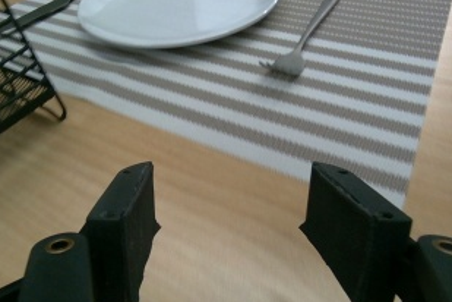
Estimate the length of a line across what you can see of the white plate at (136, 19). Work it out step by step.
True size ≈ 16.9 cm
Edge pixels: (79, 20), (259, 20)
Size in pixels = 259 − 79 = 180 px
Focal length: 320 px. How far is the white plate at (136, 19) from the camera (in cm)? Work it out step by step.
Depth = focal length × true size ÷ size in pixels = 320 × 16.9 ÷ 180 = 30.0 cm
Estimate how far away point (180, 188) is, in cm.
18.4
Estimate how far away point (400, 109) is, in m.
0.207
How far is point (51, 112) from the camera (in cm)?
23.2
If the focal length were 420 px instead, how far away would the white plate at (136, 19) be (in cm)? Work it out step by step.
Depth = focal length × true size ÷ size in pixels = 420 × 16.9 ÷ 180 = 39.4 cm
